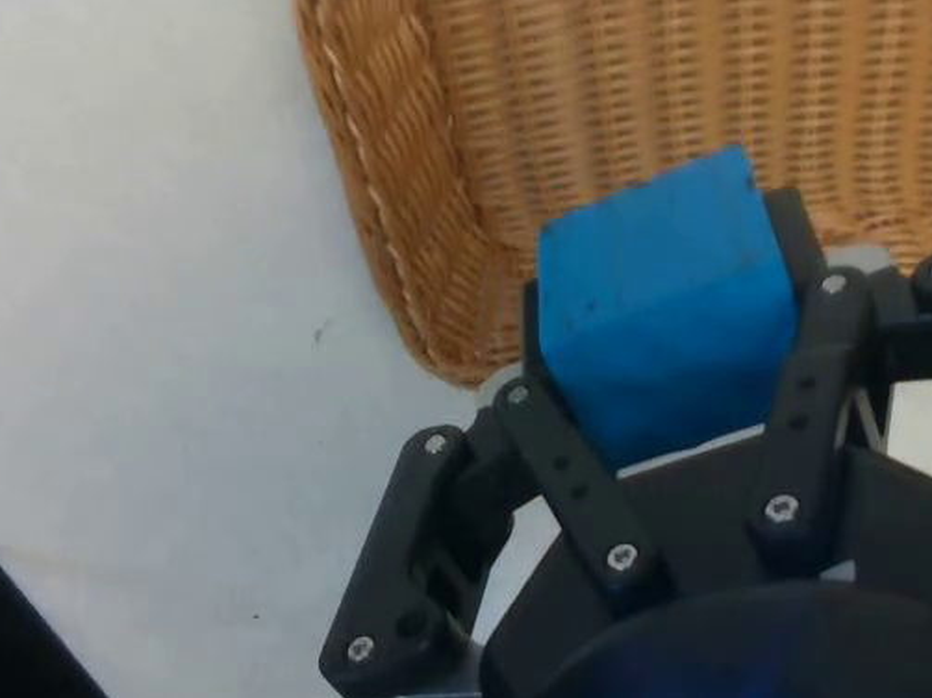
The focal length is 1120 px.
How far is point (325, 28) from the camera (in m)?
0.35
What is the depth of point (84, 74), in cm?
43.7
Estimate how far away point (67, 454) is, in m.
0.57
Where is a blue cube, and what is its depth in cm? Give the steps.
Position in the image: (667, 310)
Edges: (543, 356), (785, 270)
Span in the image = √((785 - 543)² + (356 - 270)²) = 257 px
Physical span ≈ 4.1 cm
Distance = focal length × physical span / span in the image = 1120 × 4.1 / 257 = 17.9 cm
